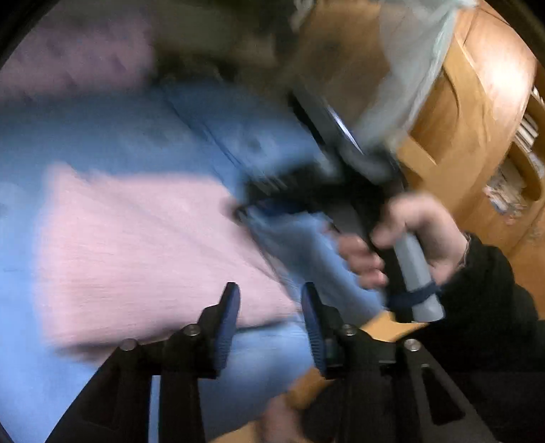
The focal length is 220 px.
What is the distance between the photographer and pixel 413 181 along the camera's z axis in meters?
0.540

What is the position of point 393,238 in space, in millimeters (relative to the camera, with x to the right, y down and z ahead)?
(93, 12, 150)

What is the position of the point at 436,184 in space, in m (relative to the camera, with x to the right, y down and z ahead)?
(0.468, -0.112, 0.490)

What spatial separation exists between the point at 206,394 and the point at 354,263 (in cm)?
16.6

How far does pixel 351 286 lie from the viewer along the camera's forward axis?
32.3 cm

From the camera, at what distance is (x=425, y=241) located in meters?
0.145

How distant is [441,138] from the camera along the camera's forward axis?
27.75 inches

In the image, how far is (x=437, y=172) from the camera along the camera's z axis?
0.480m

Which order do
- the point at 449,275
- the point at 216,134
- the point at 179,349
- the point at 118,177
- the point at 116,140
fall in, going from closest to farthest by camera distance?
the point at 179,349 → the point at 449,275 → the point at 118,177 → the point at 116,140 → the point at 216,134

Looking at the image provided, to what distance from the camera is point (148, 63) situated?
0.503 metres

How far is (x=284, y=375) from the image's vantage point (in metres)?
0.171

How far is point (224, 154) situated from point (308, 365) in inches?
17.60

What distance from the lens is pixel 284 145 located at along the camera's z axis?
0.522 m

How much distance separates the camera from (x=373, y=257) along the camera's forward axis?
17.0 centimetres

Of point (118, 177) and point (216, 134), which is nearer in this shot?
point (118, 177)

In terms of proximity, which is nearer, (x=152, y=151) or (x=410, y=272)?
(x=410, y=272)

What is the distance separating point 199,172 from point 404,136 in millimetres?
549

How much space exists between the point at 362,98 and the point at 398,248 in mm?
632

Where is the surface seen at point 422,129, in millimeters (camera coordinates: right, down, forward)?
(701, -441, 786)

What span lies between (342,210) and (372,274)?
6.1 cm

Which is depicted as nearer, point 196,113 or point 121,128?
point 121,128

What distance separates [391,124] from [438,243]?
1.711 feet

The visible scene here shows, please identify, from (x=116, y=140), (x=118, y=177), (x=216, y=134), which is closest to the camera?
(x=118, y=177)
